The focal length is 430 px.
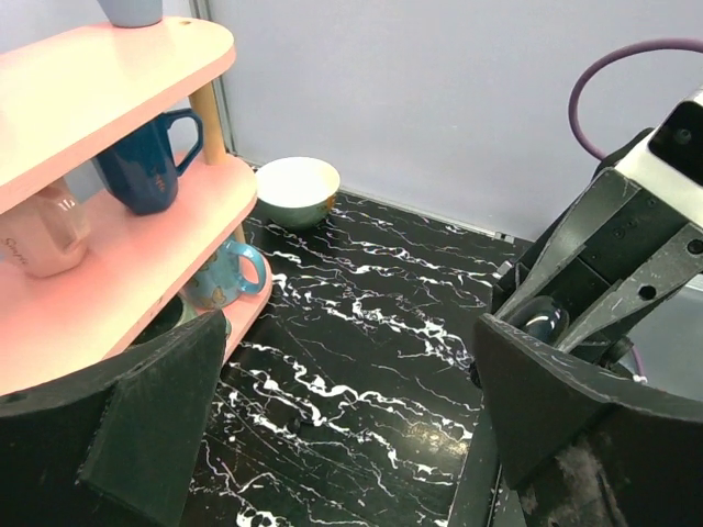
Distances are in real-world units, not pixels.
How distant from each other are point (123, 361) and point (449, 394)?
1.676 feet

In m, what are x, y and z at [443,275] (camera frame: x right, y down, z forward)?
(0.148, 0.012, 0.705)

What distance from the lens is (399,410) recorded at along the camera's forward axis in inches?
21.11

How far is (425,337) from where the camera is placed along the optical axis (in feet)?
2.02

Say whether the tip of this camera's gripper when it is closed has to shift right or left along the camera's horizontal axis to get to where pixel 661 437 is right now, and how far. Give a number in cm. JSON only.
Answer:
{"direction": "right", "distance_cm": 4.5}

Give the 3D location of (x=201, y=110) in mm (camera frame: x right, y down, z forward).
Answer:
(-178, -185, 500)

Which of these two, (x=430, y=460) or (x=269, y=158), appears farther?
(x=269, y=158)

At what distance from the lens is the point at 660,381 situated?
1.881 ft

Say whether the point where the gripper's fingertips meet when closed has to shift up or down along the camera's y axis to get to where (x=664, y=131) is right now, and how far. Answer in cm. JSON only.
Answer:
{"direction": "up", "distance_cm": 9.3}

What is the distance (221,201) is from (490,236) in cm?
48.6

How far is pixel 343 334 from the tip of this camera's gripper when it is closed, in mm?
473

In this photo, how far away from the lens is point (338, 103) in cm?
81.7

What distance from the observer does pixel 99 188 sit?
566mm

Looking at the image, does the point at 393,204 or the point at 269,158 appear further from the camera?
the point at 269,158

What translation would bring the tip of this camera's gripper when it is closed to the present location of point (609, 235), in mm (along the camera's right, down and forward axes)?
(151, -38, 98)

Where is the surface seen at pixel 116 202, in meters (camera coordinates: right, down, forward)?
(-0.279, -0.077, 0.502)

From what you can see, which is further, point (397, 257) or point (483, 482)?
point (397, 257)

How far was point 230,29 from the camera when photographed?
0.80m

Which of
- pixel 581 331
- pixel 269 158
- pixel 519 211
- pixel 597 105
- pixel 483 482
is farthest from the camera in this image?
pixel 269 158

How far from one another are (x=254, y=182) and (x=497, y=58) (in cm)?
42.5

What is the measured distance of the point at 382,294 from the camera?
670mm

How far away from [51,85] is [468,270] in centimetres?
59.3

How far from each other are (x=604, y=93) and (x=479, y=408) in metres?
0.49

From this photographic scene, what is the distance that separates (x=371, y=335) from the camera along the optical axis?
24.22 inches

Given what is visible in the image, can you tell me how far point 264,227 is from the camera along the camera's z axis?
2.548ft

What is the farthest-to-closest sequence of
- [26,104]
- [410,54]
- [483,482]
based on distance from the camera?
[410,54]
[483,482]
[26,104]

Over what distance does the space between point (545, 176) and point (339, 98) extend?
1.313ft
